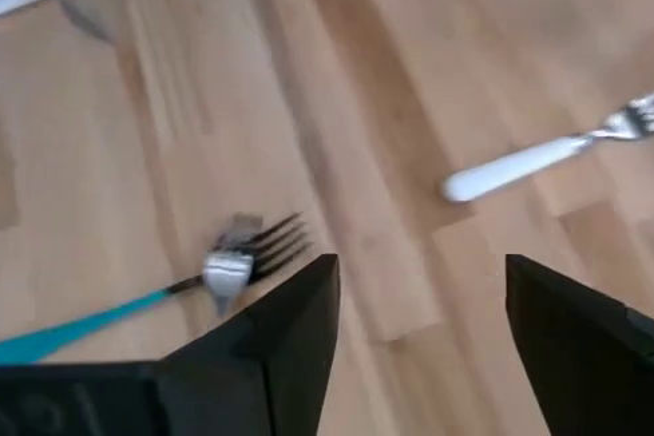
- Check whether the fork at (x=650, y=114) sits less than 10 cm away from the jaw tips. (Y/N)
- N
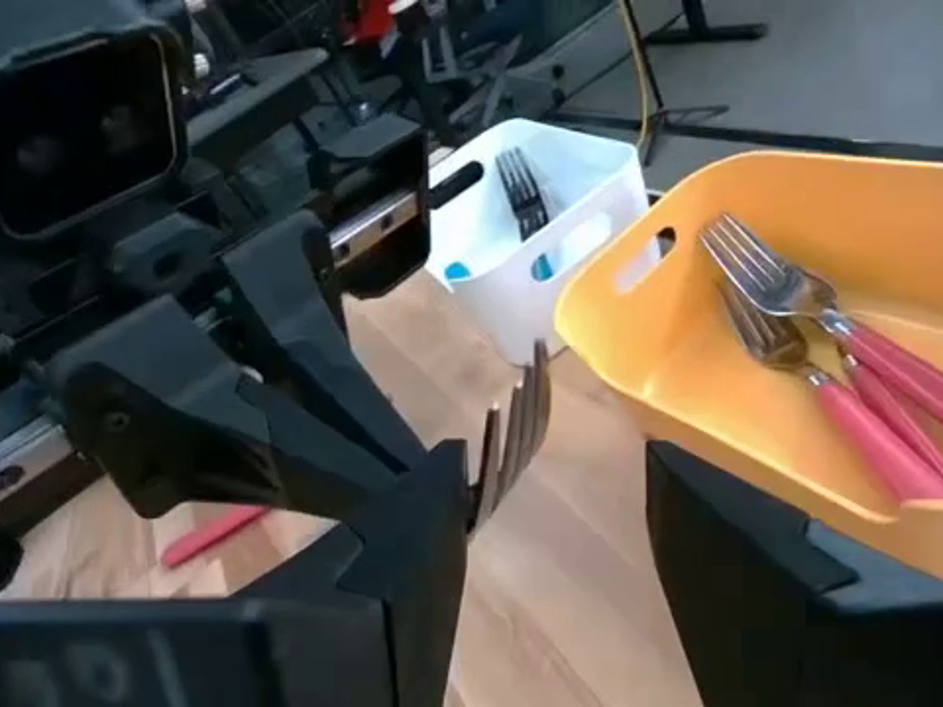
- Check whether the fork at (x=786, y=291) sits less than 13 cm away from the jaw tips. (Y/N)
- N
